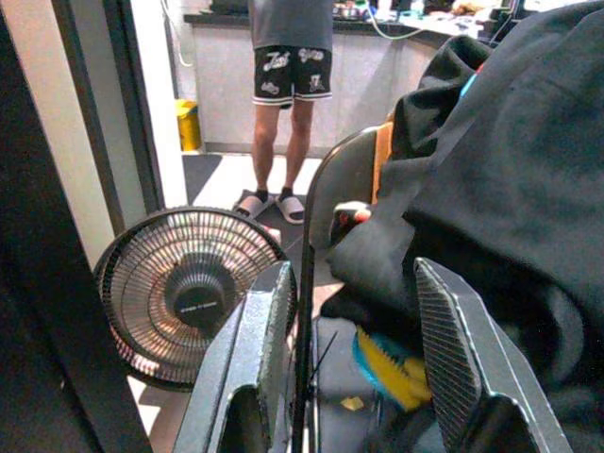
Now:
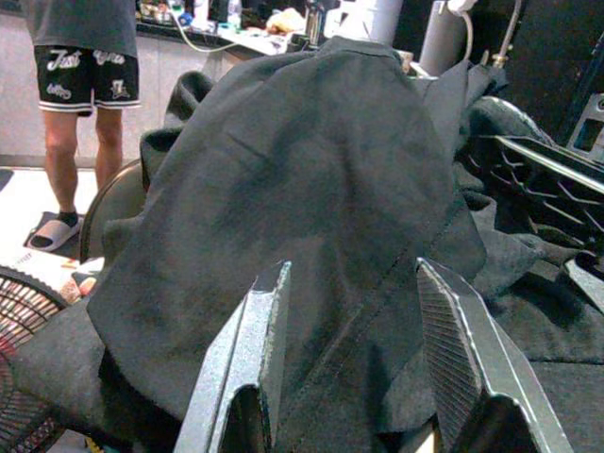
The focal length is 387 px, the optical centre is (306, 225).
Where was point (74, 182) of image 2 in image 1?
[269, 165]
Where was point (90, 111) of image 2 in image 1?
[290, 104]
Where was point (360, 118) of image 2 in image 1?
out of view
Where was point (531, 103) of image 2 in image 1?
out of view
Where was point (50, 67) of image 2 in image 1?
[266, 68]
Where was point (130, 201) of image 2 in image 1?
[349, 170]
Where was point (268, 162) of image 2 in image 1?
[578, 100]
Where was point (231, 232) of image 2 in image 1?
[546, 154]
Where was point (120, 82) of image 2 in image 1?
[317, 76]
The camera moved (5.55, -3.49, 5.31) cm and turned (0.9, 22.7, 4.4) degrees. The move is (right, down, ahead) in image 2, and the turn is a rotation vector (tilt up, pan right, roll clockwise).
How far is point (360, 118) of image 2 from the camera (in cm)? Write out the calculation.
Match in image 1: out of view, so can't triangulate
Estimated depth ≈ 16.5 cm
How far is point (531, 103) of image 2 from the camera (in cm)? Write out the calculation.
Match in image 1: out of view, so can't triangulate
Estimated depth ≈ 36.6 cm
